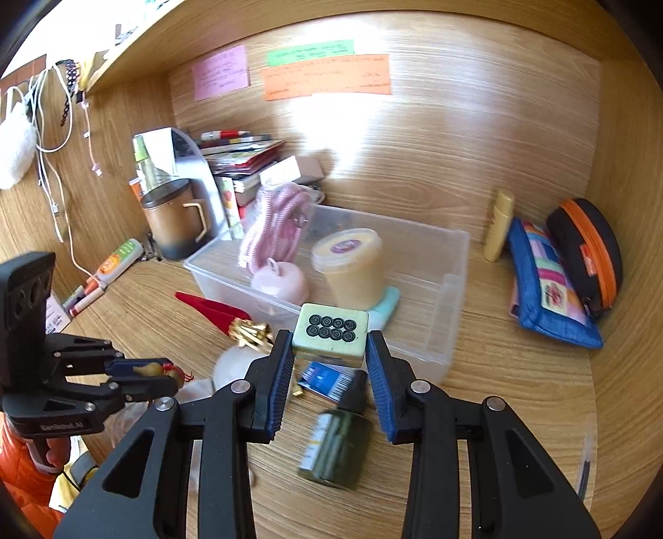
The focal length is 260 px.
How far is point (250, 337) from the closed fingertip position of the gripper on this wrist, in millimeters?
96

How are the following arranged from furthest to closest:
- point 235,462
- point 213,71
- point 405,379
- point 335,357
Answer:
point 213,71
point 335,357
point 405,379
point 235,462

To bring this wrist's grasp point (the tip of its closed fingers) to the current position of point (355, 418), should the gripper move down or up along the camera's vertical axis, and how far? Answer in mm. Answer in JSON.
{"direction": "down", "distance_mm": 58}

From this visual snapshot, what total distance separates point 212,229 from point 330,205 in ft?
0.696

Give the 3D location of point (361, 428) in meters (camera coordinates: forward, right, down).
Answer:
(0.146, 0.023, 0.101)

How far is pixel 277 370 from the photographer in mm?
88

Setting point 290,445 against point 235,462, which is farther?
point 290,445

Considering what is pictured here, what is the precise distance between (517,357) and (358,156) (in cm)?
34.5

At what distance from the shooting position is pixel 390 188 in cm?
37.1

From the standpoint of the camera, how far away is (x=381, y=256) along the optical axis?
231 millimetres

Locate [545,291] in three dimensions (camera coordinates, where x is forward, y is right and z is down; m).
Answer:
(0.184, 0.215, 0.016)

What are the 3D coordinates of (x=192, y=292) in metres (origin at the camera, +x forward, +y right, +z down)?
(0.314, -0.183, 0.024)

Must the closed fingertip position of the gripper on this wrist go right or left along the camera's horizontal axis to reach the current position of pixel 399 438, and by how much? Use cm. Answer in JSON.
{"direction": "right", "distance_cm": 2.1}

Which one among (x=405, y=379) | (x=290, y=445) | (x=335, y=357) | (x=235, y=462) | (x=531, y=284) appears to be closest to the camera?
(x=235, y=462)

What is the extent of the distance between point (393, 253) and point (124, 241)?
1.679 ft

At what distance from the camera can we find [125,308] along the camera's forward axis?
29.6cm

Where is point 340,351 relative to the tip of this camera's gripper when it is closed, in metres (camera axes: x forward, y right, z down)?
(-0.020, 0.005, -0.003)

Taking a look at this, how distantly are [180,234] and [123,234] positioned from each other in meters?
0.194

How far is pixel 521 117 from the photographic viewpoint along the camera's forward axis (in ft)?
0.709

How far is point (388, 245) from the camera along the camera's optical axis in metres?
0.293

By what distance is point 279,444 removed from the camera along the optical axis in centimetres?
16.8

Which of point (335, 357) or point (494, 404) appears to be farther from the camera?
point (335, 357)

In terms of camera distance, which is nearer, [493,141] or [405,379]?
[405,379]

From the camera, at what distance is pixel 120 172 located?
1.149 feet

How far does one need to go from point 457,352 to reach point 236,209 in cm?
35.8

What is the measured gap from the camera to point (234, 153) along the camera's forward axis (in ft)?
1.117

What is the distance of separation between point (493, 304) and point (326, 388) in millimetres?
217
